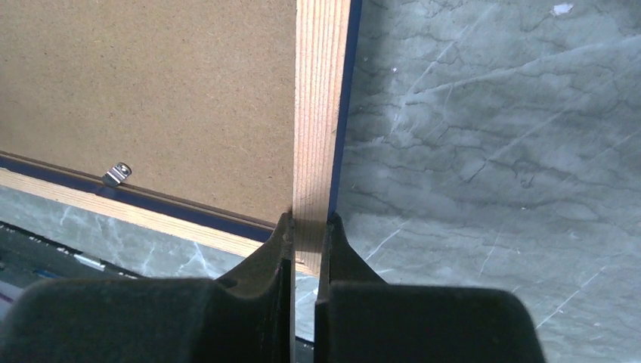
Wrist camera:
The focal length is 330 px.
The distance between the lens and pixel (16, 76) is 160 mm.
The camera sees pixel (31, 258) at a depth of 316 mm.
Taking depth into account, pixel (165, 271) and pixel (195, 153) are 144 mm apart.
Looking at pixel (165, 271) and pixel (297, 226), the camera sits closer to pixel (297, 226).
